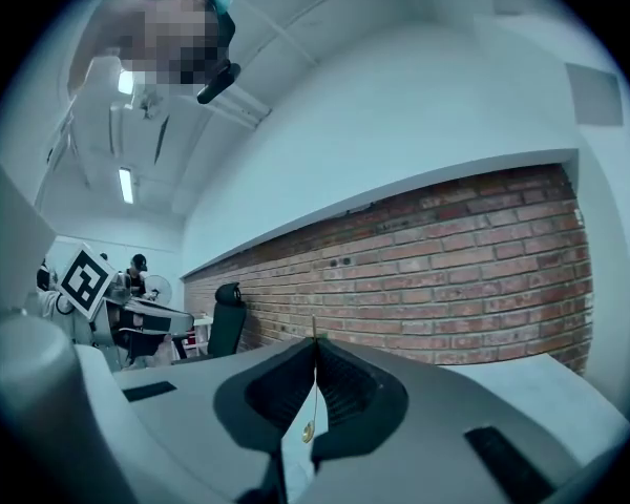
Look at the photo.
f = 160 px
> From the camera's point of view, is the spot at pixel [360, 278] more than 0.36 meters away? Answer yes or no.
yes
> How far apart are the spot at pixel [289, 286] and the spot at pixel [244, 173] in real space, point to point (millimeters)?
1124 millimeters
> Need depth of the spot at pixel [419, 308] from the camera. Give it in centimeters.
48.7 centimeters
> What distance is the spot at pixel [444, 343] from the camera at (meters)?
0.403 meters
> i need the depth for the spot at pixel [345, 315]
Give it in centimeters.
66.2 centimeters
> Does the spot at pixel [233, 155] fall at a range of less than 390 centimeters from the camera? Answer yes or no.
yes
